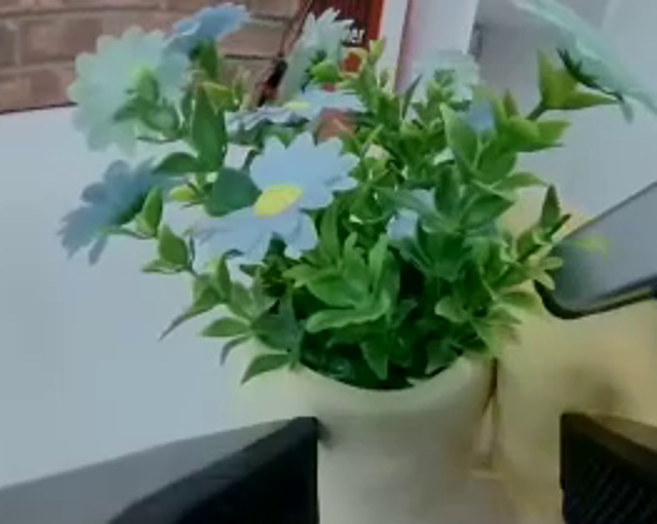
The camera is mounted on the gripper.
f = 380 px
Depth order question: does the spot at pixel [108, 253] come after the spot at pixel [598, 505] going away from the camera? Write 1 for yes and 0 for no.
1
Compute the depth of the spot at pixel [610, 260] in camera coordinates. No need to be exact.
That's 4 inches.
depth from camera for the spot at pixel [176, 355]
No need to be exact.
9 inches.
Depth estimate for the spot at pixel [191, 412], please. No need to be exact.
The spot at pixel [191, 412] sits about 8 inches away.
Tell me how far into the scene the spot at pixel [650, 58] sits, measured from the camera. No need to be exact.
It's roughly 13 inches from the lens.
